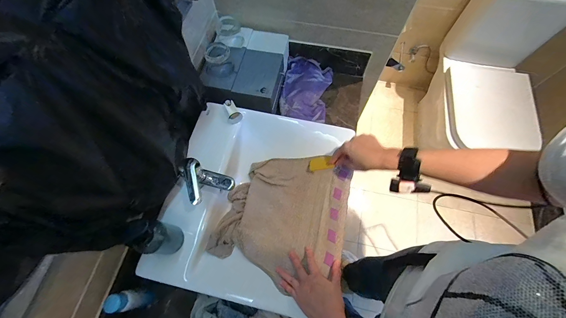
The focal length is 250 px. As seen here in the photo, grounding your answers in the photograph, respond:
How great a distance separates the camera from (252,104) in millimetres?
742

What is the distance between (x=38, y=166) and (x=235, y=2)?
69.0cm

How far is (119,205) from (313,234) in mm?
407

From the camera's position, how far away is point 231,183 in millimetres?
569

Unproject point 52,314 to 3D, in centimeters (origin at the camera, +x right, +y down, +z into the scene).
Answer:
(-46.4, 31.4, 50.0)

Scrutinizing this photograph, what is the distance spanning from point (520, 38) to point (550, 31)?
99 millimetres

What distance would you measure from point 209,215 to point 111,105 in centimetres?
33.9

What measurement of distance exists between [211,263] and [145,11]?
52.3 cm

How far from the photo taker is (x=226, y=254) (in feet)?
1.967

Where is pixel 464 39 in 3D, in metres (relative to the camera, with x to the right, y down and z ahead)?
(0.917, -0.603, 1.250)

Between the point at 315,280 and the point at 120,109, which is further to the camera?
the point at 315,280

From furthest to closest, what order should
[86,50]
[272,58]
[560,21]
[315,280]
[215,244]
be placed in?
[560,21] > [272,58] > [215,244] > [315,280] > [86,50]

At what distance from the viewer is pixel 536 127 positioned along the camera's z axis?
125.9 centimetres

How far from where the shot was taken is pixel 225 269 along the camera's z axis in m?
0.577

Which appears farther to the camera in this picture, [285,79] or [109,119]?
[285,79]

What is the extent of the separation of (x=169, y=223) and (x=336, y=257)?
0.387 metres

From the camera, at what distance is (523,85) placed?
3.831ft

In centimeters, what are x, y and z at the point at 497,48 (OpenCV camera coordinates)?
(110.3, -56.8, 127.5)

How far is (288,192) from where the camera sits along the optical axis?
680 millimetres

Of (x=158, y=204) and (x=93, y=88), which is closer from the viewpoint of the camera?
(x=93, y=88)

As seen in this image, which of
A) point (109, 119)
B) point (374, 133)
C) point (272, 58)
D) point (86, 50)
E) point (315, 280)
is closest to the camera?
point (86, 50)

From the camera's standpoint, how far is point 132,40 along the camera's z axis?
401mm

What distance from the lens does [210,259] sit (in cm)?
58.5
